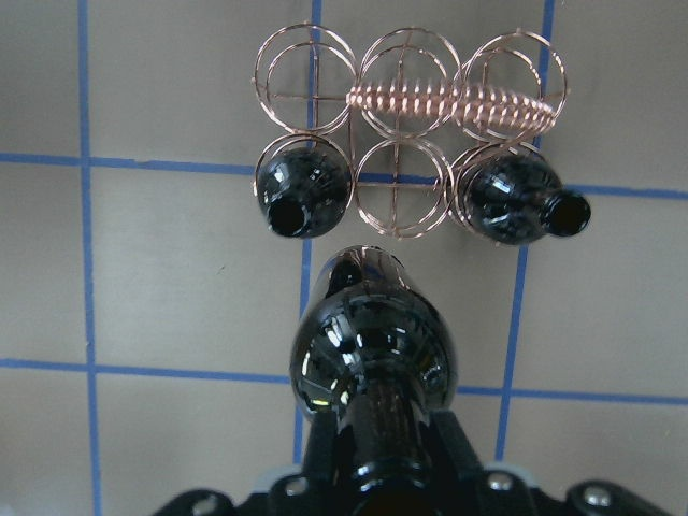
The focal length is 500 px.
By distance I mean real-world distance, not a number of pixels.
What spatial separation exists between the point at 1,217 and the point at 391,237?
0.427 metres

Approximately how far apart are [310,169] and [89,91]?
31.2cm

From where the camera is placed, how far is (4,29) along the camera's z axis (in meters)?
0.510

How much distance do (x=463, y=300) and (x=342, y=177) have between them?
24.7 centimetres

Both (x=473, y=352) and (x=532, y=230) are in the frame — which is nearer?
(x=532, y=230)

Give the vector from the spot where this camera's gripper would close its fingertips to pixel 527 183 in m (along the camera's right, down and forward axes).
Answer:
(0.112, -0.110, 0.180)

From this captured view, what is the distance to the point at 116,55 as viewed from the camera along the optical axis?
513 millimetres

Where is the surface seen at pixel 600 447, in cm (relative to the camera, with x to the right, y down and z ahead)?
(29.8, 21.9, 58.2)

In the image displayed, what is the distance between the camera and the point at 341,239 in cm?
54.2

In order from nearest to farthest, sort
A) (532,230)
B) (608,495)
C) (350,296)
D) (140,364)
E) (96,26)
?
(608,495), (350,296), (532,230), (96,26), (140,364)

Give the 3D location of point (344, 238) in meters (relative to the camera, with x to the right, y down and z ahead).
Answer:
(-0.001, -0.024, 0.542)

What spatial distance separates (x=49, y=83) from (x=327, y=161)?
350 mm

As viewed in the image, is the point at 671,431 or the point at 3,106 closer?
the point at 3,106

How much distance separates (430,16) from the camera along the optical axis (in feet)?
1.637

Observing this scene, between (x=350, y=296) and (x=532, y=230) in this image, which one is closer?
(x=350, y=296)

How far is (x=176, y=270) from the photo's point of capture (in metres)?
0.551

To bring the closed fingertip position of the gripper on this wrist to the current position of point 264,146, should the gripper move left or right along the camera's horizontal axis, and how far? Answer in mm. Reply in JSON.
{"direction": "left", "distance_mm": 97}

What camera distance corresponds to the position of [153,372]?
1.877 ft

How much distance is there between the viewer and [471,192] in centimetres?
38.2

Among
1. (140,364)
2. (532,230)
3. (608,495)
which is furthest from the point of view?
(140,364)

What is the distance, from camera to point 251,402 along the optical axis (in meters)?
0.577

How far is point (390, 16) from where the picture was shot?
500 millimetres

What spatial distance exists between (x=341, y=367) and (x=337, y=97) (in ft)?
1.246

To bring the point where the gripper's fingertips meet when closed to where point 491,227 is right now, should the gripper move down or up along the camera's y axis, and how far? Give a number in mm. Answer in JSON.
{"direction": "up", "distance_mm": 81}

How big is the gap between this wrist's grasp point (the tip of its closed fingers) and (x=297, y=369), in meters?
0.064

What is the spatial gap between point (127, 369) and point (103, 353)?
1.26 inches

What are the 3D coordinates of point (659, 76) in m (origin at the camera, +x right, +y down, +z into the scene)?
(0.320, -0.187, 0.506)
